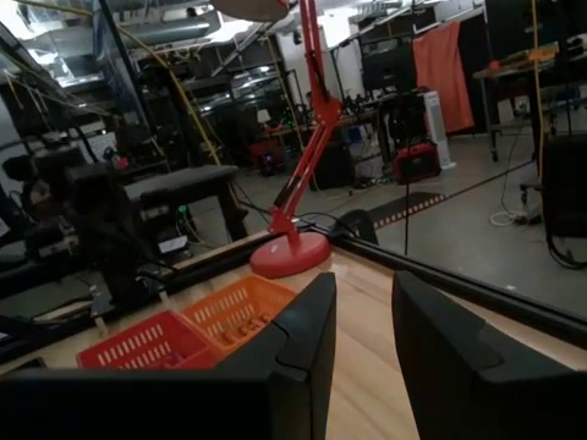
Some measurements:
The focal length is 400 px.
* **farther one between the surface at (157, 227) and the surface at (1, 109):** the surface at (1, 109)
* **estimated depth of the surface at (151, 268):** 0.79 m
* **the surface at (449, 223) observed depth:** 2.85 m
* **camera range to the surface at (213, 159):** 1.51 m
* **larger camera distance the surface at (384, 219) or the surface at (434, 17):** the surface at (434, 17)
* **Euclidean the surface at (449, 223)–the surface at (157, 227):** 2.62 m
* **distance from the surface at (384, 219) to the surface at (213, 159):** 2.06 m
